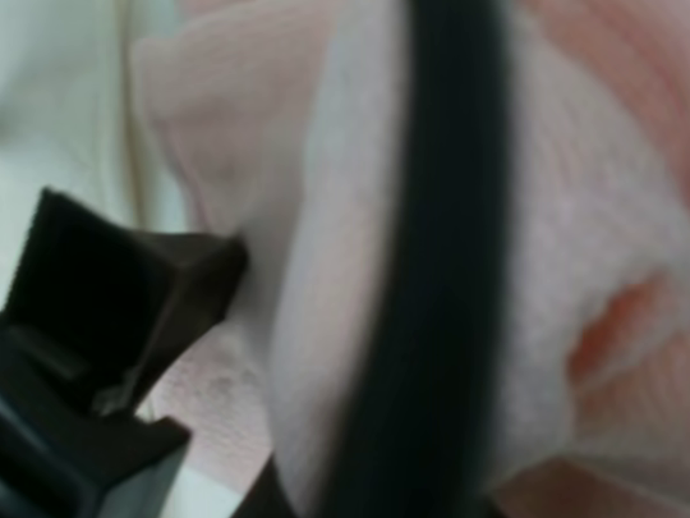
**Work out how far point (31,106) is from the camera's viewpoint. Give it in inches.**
It's about 10 in away.

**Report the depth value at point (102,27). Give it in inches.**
Point (102,27) sits about 9 in away.

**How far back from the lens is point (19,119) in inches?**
Close to 10 in.

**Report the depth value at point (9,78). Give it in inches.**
Around 10 in.

